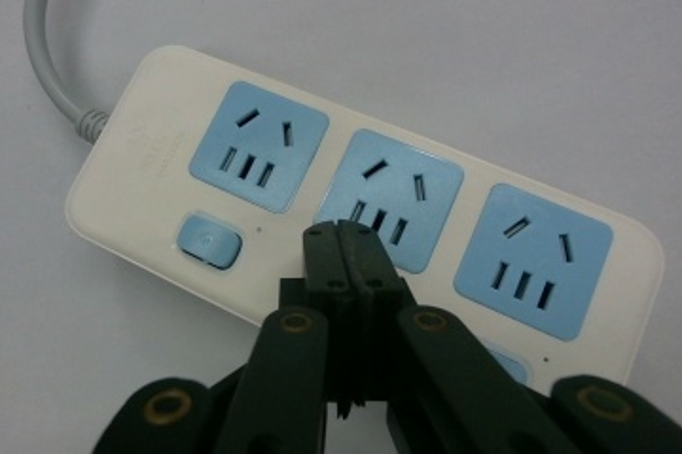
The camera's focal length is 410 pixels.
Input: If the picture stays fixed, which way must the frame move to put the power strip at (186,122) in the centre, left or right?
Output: Left.
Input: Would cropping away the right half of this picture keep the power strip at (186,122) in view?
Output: Yes.
